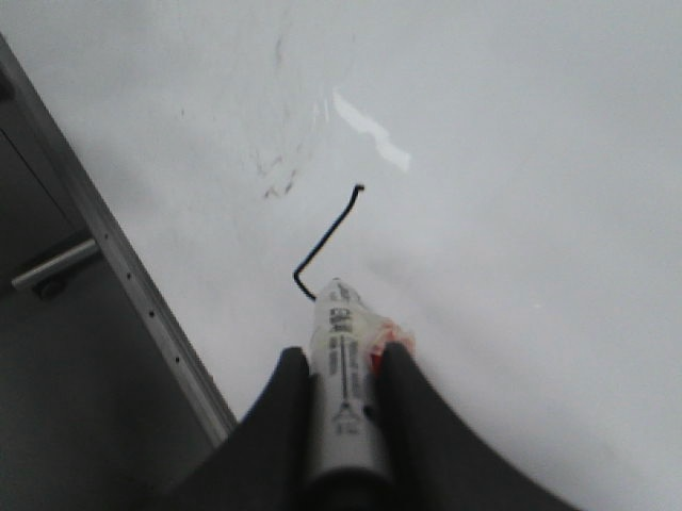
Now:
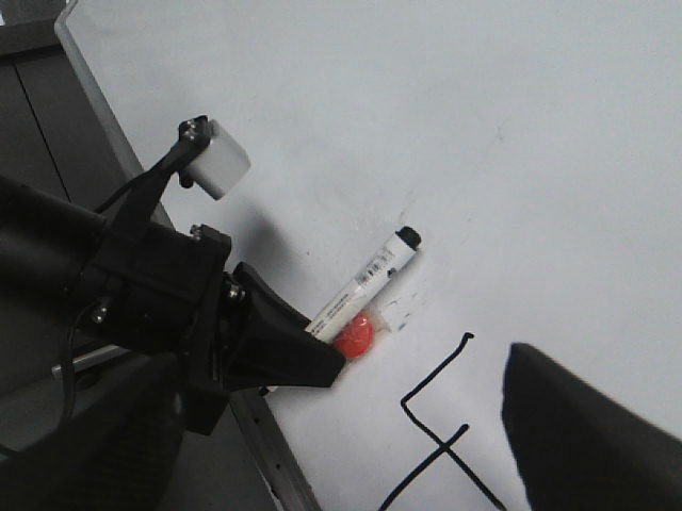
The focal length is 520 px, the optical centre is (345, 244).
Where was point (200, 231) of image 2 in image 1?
moved
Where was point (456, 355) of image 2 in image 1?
[347, 213]
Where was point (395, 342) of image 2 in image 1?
[283, 207]
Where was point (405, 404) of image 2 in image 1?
[298, 277]
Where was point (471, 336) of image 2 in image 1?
[361, 189]
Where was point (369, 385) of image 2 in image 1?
[259, 261]
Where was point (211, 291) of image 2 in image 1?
moved
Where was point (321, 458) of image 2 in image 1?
[219, 345]
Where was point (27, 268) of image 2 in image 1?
moved
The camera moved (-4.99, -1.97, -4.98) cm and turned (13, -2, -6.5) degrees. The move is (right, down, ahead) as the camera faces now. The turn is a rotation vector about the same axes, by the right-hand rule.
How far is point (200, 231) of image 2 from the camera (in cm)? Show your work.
In image 1: it moved, so can't triangulate
Estimated depth ≈ 27.7 cm
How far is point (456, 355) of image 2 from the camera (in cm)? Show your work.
In image 1: (347, 213)
Lens distortion: small
With the camera's turn undone = (347, 213) rotated by (-13, 2, 6.5) degrees = (362, 333)
Shift in x = 362 - 456 = -94 px
Pixels from centre = 362 - 345 = 17 px
Depth = (focal length · move right - pixels from centre · move ahead) / shift = (520 · (-4.99) - 17 · (-4.98)) / (-94) = (-2594.8 - (-84.66)) / (-94) = -2510.14 / (-94) = 26.7 cm
